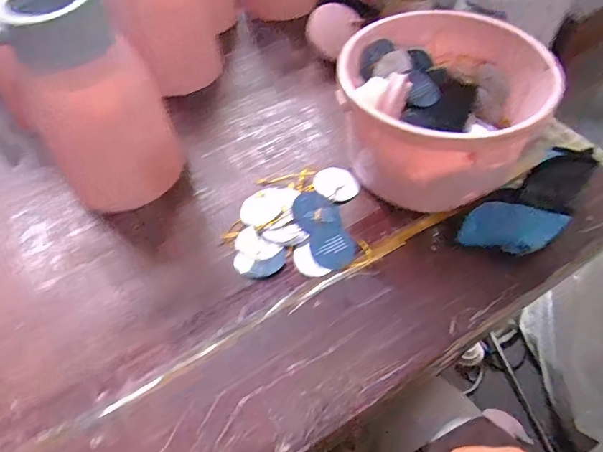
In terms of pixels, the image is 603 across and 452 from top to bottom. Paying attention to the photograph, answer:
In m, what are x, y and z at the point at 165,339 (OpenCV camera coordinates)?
(-0.134, 0.112, 0.442)

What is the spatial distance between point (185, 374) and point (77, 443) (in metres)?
0.105

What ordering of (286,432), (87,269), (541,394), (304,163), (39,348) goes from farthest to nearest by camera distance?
(541,394), (304,163), (87,269), (39,348), (286,432)

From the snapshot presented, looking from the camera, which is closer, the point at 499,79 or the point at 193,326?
the point at 193,326

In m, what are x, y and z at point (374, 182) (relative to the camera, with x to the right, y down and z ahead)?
(0.088, -0.052, 0.541)

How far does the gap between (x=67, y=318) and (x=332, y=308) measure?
275 millimetres

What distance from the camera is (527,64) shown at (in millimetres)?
488

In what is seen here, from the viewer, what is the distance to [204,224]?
0.534 metres

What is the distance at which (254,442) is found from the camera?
386mm

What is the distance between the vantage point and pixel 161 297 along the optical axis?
47.5cm

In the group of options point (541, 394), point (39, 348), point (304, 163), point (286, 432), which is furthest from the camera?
point (541, 394)

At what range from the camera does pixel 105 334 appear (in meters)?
0.453

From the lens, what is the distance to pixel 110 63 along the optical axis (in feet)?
1.631

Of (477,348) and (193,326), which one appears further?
(477,348)

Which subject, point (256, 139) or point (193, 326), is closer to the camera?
point (193, 326)

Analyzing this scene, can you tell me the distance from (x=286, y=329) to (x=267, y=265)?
7.8cm

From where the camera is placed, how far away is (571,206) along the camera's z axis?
1.761 feet

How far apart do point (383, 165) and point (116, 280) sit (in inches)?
12.71

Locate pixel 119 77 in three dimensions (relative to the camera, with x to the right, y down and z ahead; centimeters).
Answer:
(-20.3, -16.6, 50.1)

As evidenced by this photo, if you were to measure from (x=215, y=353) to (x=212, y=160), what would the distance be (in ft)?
0.928

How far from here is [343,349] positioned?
42.9cm

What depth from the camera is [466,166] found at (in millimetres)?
443

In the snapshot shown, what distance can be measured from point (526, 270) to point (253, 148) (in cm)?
36.9
